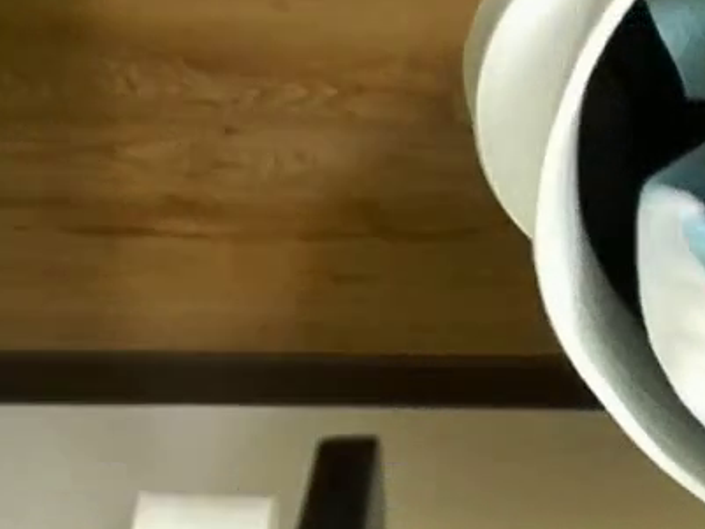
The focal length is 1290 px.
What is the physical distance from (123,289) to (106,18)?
30.1 cm

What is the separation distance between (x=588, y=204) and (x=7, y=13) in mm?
874

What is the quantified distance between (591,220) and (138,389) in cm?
90.2

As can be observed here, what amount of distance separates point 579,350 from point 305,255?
87.9 centimetres

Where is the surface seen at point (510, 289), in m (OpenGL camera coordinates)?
(0.184, -0.029, -1.485)

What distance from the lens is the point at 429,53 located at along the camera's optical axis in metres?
1.387

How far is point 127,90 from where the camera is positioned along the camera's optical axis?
141.6cm

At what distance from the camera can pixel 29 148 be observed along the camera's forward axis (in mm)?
1442

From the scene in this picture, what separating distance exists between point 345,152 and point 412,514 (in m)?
0.425

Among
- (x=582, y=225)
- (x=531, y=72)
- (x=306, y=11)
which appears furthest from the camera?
(x=306, y=11)

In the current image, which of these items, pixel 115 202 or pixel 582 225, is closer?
pixel 582 225

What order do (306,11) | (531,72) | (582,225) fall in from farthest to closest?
(306,11) → (531,72) → (582,225)

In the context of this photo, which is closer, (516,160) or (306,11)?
(516,160)

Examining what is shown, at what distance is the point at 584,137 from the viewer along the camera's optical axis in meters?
0.691

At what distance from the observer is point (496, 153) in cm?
90.7

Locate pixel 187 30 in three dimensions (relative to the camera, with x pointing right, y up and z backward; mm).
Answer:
(-167, 241, -1392)

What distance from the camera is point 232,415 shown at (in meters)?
1.448

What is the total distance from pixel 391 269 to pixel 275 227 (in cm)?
13.8

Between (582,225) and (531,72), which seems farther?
(531,72)

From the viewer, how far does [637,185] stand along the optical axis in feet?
2.310

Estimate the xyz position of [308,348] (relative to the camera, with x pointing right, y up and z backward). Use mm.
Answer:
(-49, -100, -1522)

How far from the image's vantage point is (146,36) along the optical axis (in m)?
1.395

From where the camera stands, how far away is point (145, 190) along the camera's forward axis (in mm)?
1455
